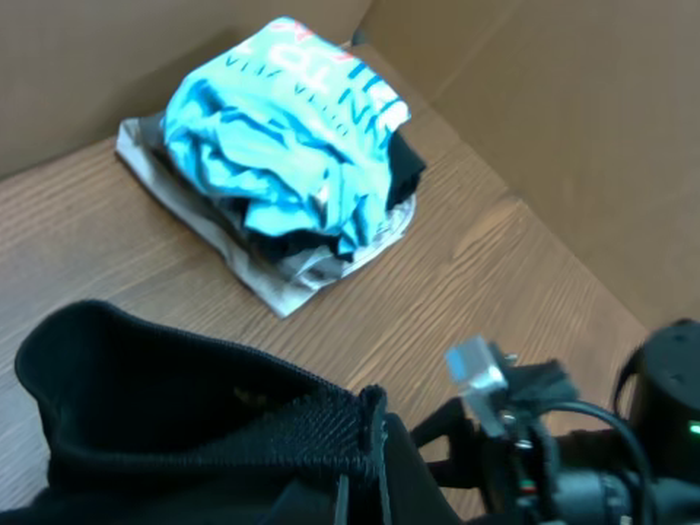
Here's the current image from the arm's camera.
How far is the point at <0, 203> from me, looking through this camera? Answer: About 45.2 centimeters
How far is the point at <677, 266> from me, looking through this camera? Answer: About 76.8 centimeters
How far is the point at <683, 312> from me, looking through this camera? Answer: About 80.0 centimeters
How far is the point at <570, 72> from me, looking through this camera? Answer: About 71.1 centimeters
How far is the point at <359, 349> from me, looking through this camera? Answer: About 55.2 centimeters
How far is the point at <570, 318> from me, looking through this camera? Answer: About 76.5 centimeters
